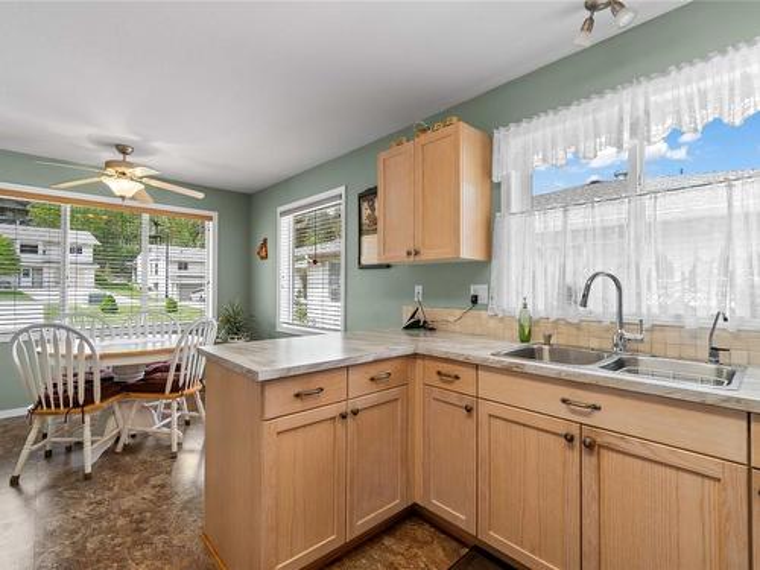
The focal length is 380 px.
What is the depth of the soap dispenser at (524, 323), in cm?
205.5
